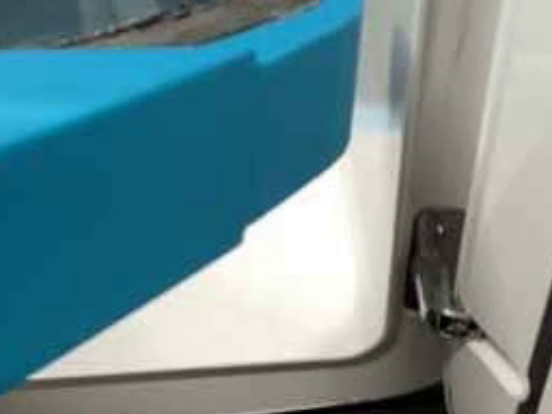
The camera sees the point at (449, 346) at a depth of 8.7 inches.
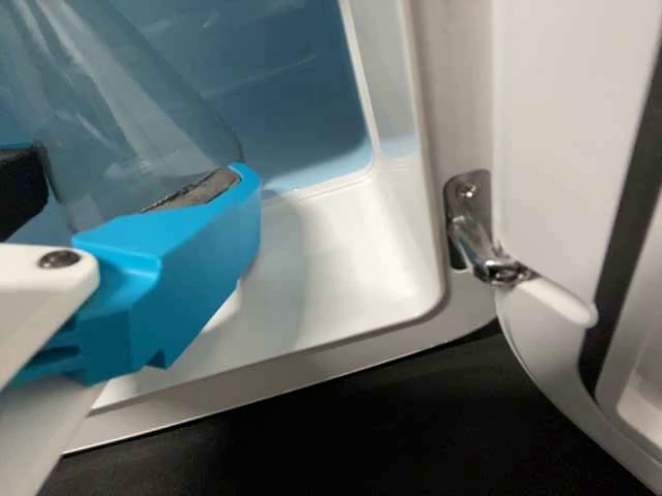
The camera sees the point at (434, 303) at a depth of 5.6 inches.
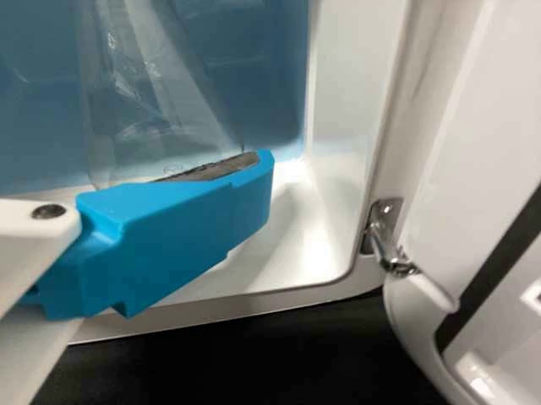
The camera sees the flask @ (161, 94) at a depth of 6.3 inches.
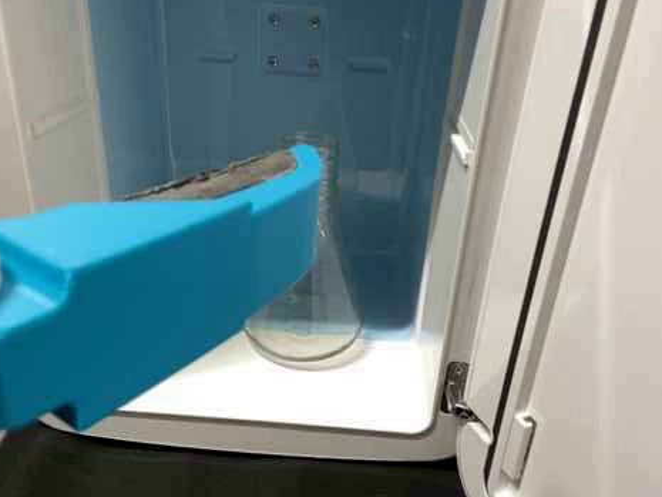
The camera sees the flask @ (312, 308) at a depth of 15.5 inches.
